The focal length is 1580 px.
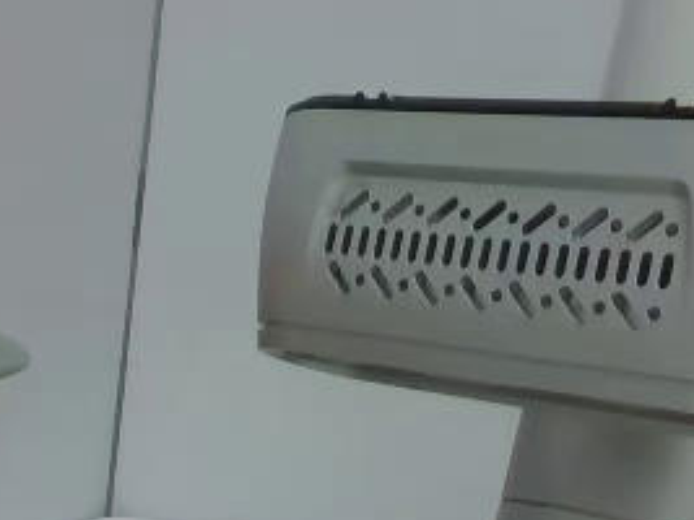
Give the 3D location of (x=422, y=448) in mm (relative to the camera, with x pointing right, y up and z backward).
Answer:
(42, -105, -880)

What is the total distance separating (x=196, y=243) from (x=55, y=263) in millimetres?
101

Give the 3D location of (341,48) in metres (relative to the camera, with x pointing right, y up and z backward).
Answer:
(-0.003, 0.116, -0.880)

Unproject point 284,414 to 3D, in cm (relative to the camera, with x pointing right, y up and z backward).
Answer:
(-3.5, -8.8, -90.0)

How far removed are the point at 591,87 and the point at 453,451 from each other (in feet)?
0.682

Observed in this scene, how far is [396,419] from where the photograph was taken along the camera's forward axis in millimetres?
883

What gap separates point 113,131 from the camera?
87.6cm

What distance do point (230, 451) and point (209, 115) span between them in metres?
0.193

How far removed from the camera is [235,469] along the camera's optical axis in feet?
2.982

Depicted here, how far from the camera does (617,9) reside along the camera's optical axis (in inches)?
33.15

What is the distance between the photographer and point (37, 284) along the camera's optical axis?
819 mm

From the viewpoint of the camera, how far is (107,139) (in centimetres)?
87.0

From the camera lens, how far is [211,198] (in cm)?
90.4

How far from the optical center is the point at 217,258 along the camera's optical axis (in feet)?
2.971

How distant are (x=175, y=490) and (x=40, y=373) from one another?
5.18 inches

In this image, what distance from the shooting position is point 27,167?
793 mm
